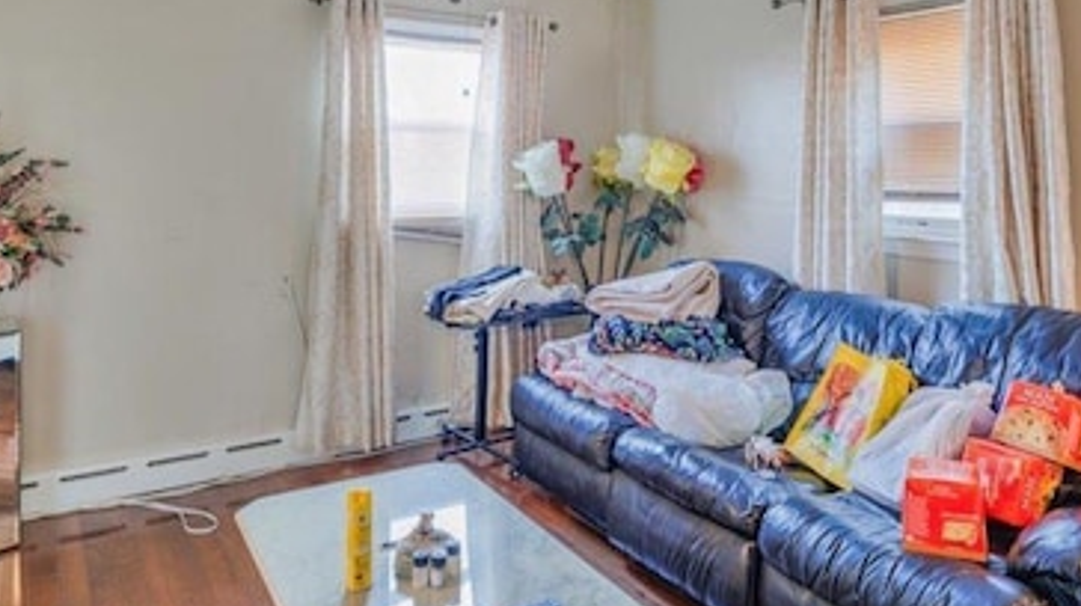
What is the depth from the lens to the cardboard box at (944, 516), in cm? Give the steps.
Opposite edges: (944, 458), (944, 558)
True span parallel to the image plane ≈ 24.7 cm
Span in pixels = 558 - 458 = 100 px
Focal length ≈ 830 px
Distance from the camera = focal length · true span / span in pixels = 830 · 24.7 / 100 = 205.0 cm
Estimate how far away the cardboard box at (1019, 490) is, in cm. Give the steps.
Opposite edges: (962, 456), (1058, 490)
True span parallel to the image plane ≈ 26.4 cm
Span in pixels = √((1058 - 962)² + (490 - 456)²) = 102 px
Distance from the camera = focal length · true span / span in pixels = 830 · 26.4 / 102 = 214.8 cm
